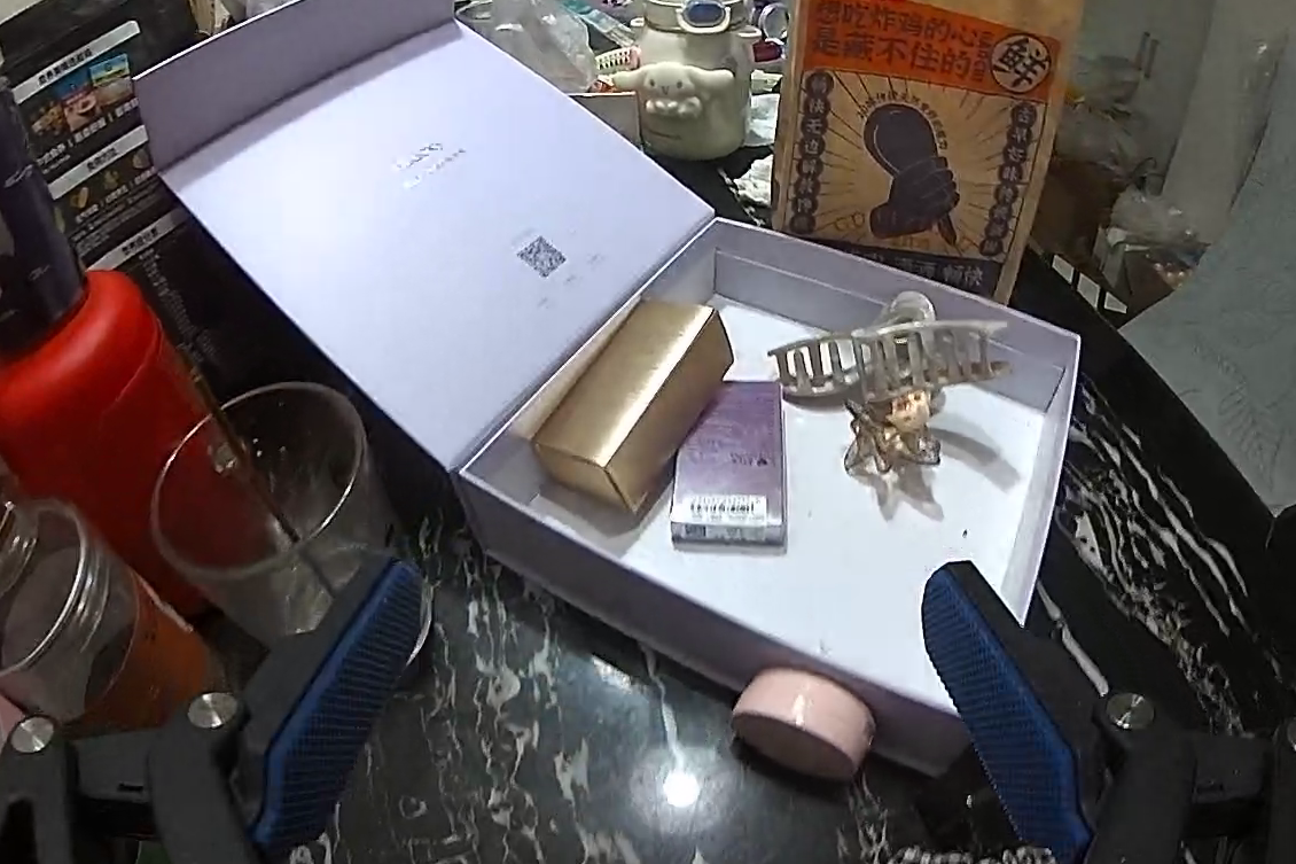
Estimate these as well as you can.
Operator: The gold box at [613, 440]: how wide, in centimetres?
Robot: 5.5 cm
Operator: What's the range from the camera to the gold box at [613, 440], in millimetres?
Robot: 295 mm
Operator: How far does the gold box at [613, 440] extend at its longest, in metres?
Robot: 0.105 m
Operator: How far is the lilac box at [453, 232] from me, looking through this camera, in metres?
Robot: 0.324 m
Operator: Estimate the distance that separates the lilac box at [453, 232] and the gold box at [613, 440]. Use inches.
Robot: 5.0 in
